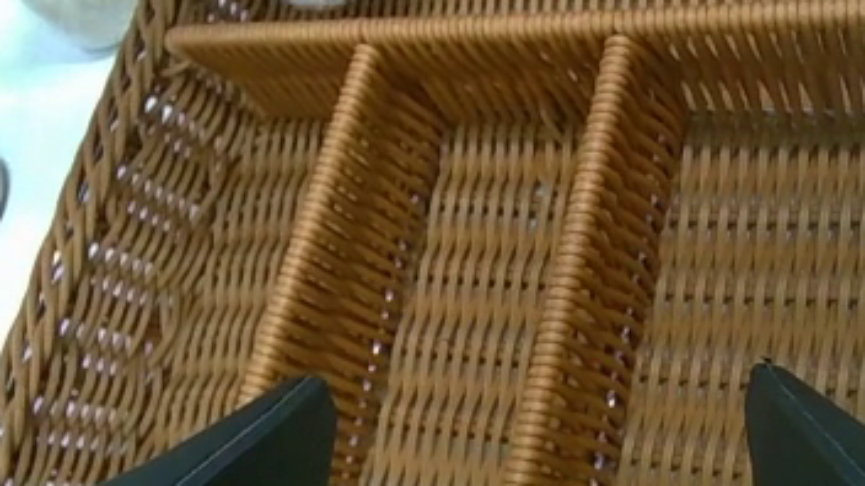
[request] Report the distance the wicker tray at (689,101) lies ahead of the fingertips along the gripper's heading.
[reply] about 13.7cm
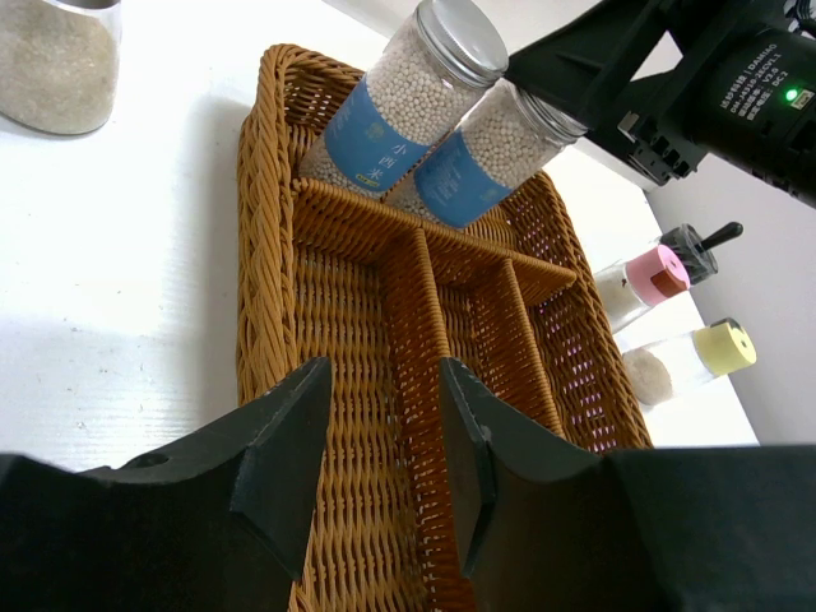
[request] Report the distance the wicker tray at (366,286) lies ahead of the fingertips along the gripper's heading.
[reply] about 15.0cm
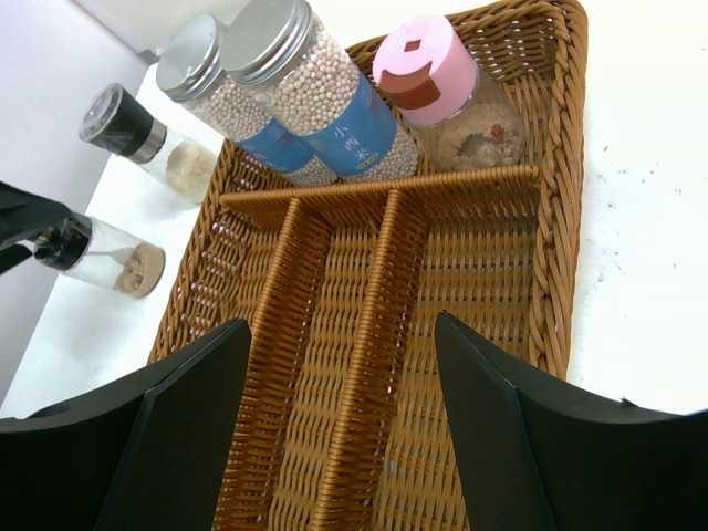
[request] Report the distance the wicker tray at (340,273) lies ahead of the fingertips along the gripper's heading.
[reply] about 13.3cm
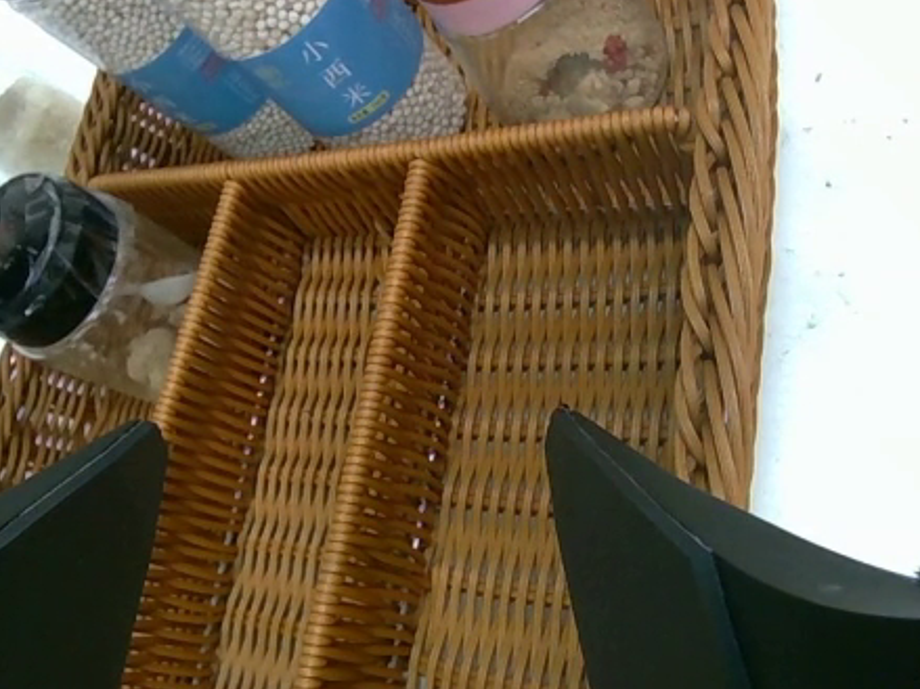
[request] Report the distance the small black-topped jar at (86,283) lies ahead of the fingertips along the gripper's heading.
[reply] about 10.6cm
